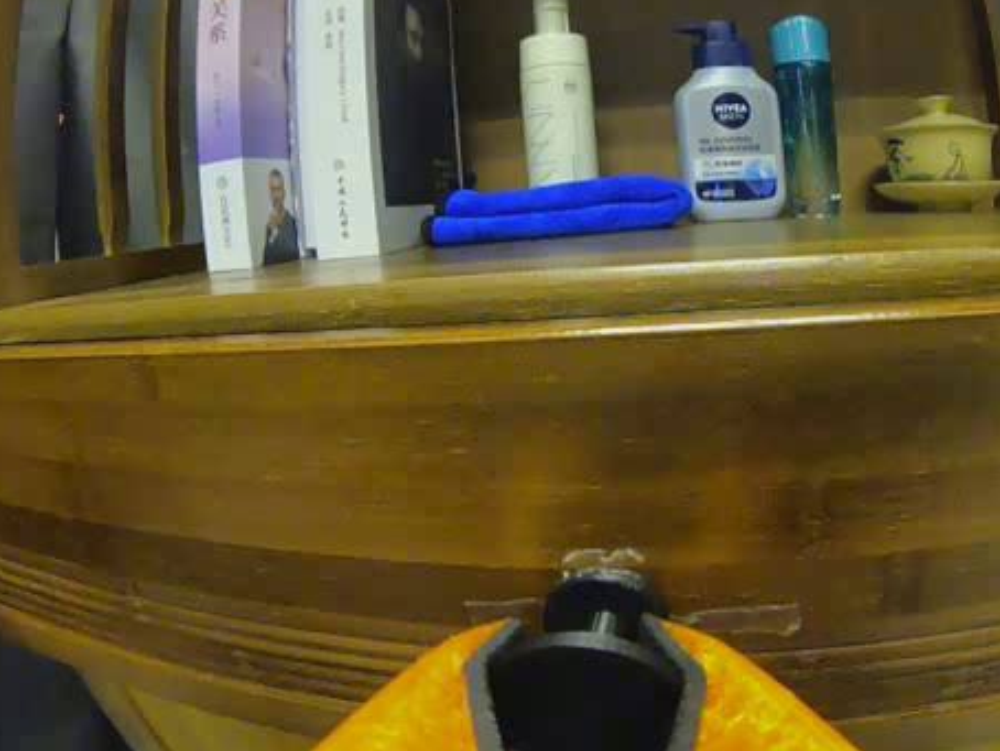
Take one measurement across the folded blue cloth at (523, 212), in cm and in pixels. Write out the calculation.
True size ≈ 13.6 cm
Edge pixels: (431, 220), (692, 199)
Size in pixels = √((692 - 431)² + (220 - 199)²) = 262 px
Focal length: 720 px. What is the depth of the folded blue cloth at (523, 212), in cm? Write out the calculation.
Distance = focal length · true size / size in pixels = 720 · 13.6 / 262 = 37.4 cm
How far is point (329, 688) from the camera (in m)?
0.180
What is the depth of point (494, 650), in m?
0.125
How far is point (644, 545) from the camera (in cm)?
16.5
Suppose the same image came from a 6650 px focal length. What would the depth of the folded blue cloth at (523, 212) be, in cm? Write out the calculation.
Distance = focal length · true size / size in pixels = 6650 · 13.6 / 262 = 345.2 cm
